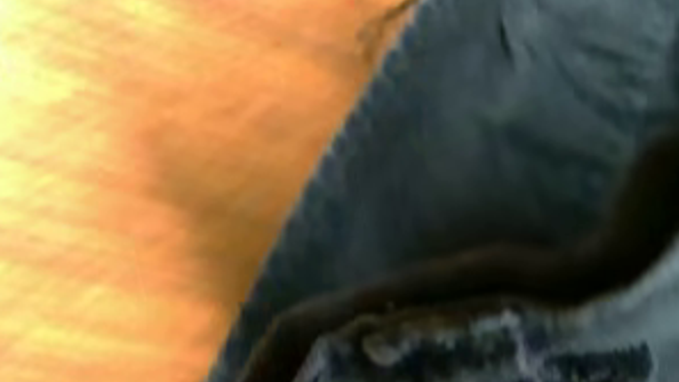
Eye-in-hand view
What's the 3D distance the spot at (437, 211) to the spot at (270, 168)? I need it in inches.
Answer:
My estimate is 1.0 in.
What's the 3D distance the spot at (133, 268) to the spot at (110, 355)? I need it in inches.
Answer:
My estimate is 0.5 in.
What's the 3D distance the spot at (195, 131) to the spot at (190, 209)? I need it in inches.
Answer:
My estimate is 0.4 in.
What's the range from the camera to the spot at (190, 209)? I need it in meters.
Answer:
0.097 m.
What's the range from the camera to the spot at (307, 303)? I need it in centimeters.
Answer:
10.2 cm from the camera.
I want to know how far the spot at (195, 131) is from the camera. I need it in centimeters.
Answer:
9.6 cm, roughly.
